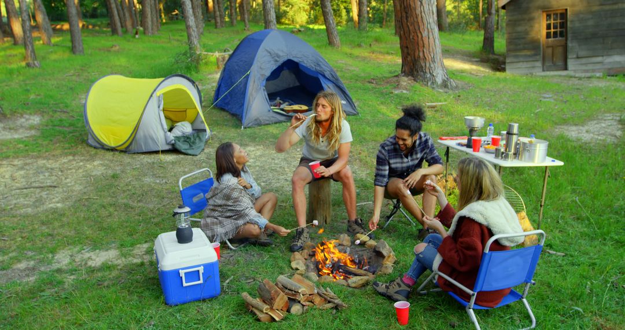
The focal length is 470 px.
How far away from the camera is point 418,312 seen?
302 centimetres

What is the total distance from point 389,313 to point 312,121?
1873mm

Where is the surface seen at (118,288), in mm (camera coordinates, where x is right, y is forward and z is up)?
(-1376, 3367, -874)

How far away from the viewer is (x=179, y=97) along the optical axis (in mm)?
7887

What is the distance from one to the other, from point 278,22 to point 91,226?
28545 mm

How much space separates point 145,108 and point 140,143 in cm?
52

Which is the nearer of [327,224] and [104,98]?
[327,224]

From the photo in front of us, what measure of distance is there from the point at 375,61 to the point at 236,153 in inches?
438

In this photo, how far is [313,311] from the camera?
9.93 feet

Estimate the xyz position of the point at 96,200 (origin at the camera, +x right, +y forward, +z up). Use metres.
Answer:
(-2.40, 5.27, -0.40)

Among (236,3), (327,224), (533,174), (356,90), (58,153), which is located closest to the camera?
(327,224)

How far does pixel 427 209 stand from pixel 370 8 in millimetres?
29259

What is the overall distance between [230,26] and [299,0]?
5.61 m

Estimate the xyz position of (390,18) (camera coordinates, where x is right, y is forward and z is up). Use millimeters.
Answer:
(4747, 28891, 8912)

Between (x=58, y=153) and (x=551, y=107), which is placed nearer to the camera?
(x=58, y=153)

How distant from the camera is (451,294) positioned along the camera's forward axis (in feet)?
9.62

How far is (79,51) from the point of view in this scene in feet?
52.1

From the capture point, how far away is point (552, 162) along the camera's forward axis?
3.82m

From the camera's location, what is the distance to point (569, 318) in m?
2.98

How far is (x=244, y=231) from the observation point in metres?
3.91

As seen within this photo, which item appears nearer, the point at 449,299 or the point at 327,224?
the point at 449,299

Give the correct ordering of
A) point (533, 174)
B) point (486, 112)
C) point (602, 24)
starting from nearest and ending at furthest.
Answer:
1. point (533, 174)
2. point (486, 112)
3. point (602, 24)

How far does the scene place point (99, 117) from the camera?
709cm
